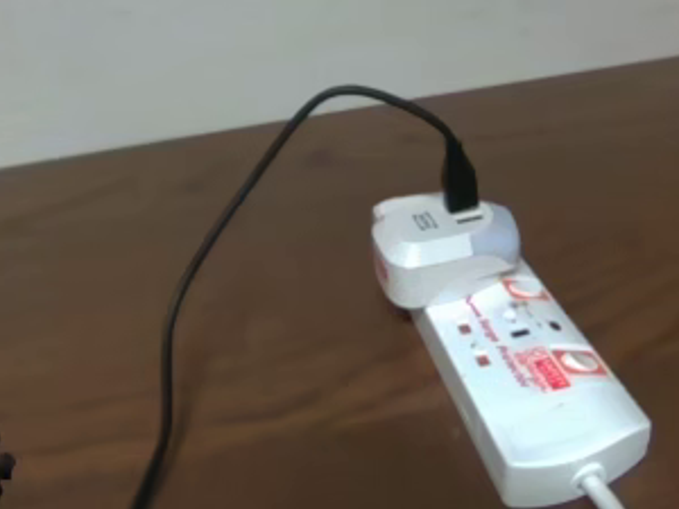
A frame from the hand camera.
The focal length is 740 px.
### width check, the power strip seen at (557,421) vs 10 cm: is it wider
No.

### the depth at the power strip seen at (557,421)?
28 cm.

